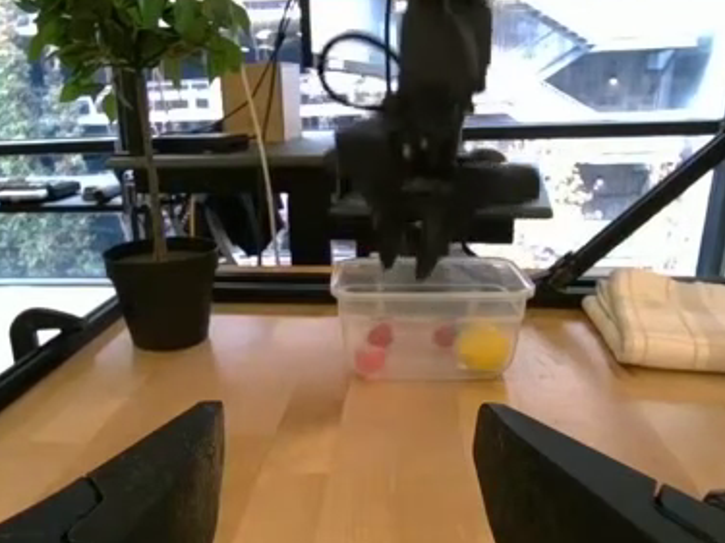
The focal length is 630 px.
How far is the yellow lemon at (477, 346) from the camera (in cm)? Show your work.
Physical span ≈ 4.6 cm
Opposite edges: (457, 346), (511, 346)
Span in pixels = 511 - 457 = 54 px
Depth = focal length × physical span / span in pixels = 630 × 4.6 / 54 = 53.7 cm
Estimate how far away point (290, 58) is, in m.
1.18
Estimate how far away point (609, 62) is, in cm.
258.2
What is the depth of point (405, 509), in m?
0.38
